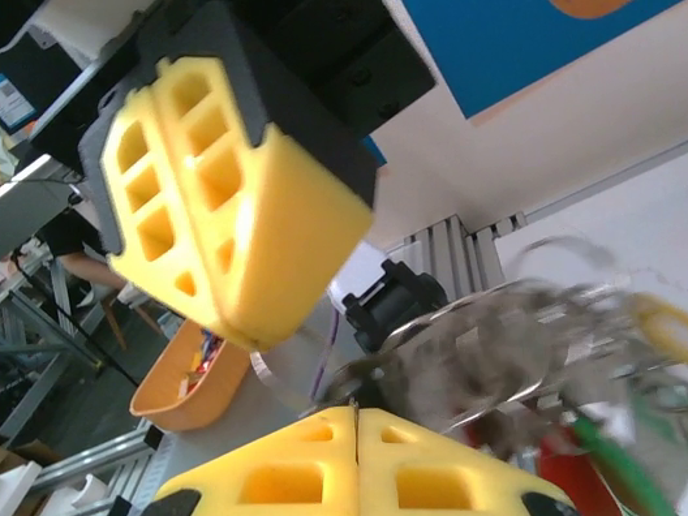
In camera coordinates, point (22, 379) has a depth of 3.410 metres.
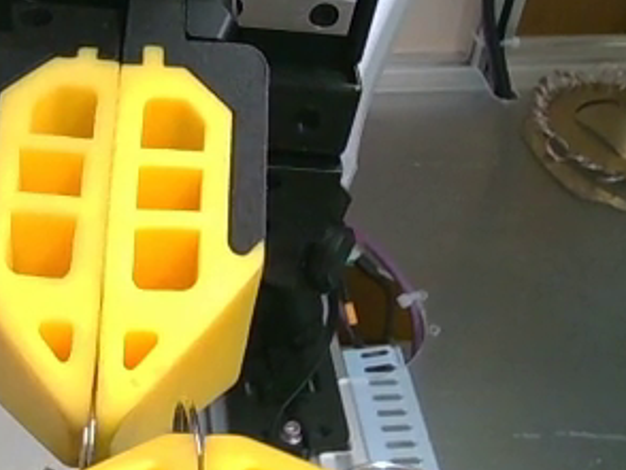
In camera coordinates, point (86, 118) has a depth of 0.138 metres.
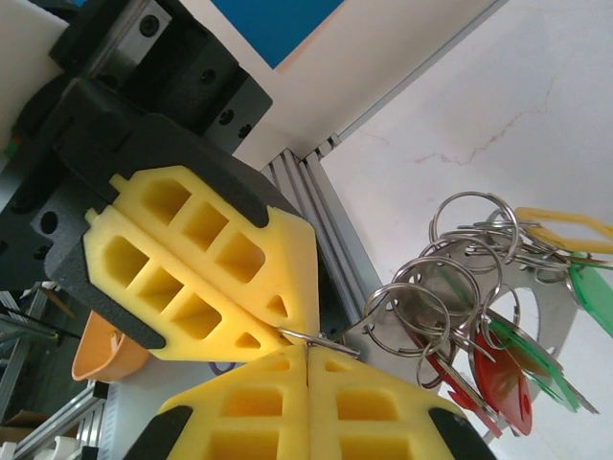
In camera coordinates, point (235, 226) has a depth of 0.093 metres.
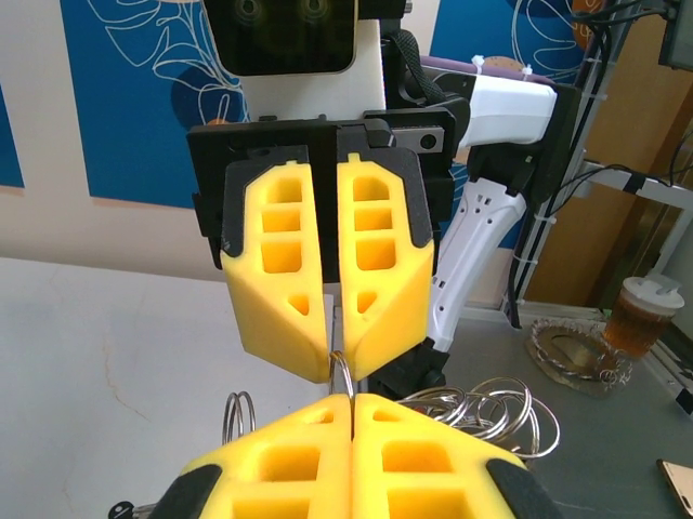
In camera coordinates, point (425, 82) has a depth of 0.244 metres.
